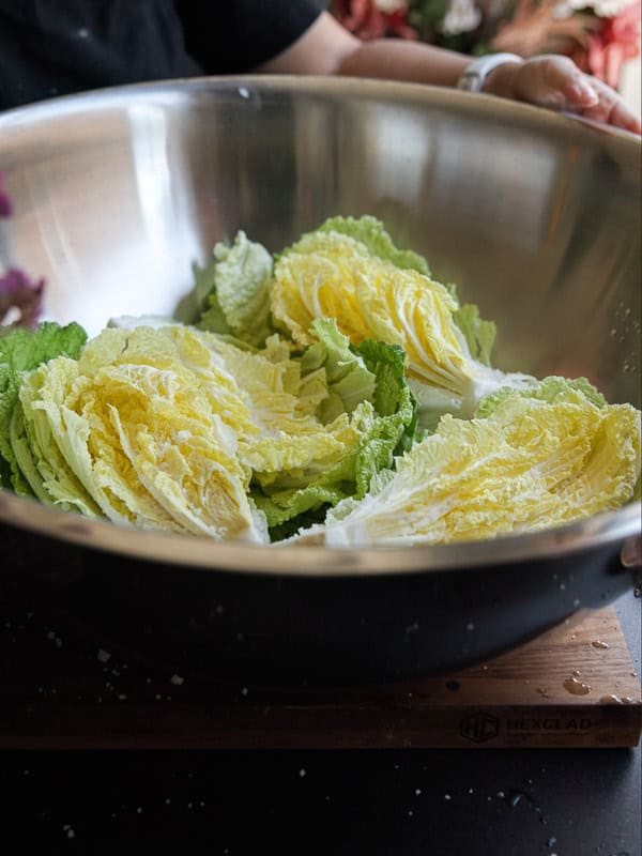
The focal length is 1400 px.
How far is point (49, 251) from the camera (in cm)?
104.2
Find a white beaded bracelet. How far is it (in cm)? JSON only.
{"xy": [483, 71], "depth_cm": 113.7}
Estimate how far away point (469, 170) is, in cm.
108.8
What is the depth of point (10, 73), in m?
1.145
